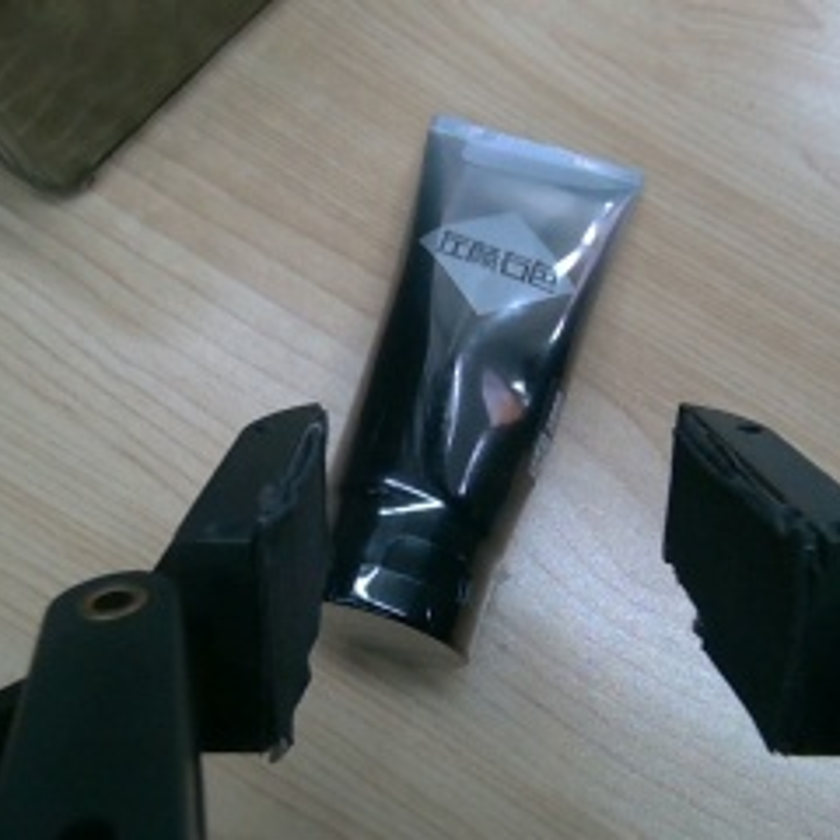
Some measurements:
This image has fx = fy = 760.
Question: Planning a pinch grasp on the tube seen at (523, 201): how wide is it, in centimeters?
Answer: 4.1

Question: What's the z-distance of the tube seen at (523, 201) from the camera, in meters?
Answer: 0.193

